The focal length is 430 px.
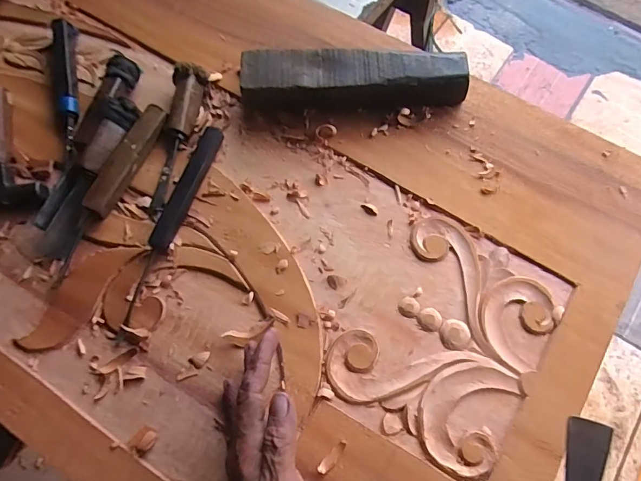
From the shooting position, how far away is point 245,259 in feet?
1.490

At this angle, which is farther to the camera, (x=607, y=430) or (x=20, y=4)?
(x=20, y=4)

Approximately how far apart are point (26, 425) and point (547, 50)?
1845 mm

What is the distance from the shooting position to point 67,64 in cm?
54.5

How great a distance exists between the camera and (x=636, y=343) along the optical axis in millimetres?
1234

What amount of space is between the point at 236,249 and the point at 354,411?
0.201 m

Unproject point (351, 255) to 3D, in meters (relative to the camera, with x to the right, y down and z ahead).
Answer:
(0.034, 0.016, 0.451)

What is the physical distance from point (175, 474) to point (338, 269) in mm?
236

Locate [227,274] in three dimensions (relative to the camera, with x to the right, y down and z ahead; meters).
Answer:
(-0.094, 0.035, 0.449)

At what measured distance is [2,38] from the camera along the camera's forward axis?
0.601m

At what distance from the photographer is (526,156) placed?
0.474 m

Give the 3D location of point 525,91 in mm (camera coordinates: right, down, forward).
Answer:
(766, -557, 1545)

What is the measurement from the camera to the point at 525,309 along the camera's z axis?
41.7 cm

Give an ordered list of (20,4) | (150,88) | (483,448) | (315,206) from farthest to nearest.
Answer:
(20,4)
(150,88)
(315,206)
(483,448)

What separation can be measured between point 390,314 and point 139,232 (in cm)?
28.3

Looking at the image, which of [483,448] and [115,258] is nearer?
[483,448]

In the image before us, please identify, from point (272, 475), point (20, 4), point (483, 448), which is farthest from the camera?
point (20, 4)

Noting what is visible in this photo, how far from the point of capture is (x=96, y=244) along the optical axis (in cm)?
47.6

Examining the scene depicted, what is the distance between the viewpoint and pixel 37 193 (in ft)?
1.585

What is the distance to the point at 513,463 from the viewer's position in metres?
0.368

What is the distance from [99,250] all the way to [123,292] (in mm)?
56

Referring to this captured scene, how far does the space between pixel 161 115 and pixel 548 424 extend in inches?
20.05

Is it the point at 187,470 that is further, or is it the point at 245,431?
the point at 187,470
